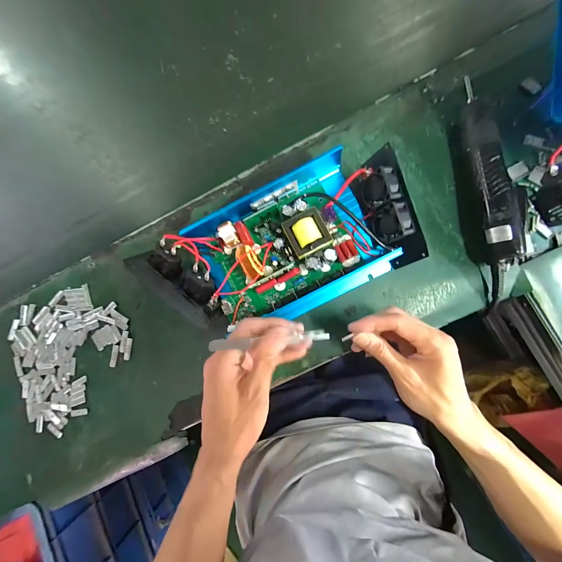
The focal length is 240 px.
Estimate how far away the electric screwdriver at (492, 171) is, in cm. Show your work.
Edges: (468, 76), (508, 262)
True size parallel to the image plane: about 22.2 cm
Size in the image = sqrt((508 - 468)^2 + (262 - 76)^2) = 190 px
Distance = focal length * true size / size in the image = 240 * 22.2 / 190 = 28.0 cm
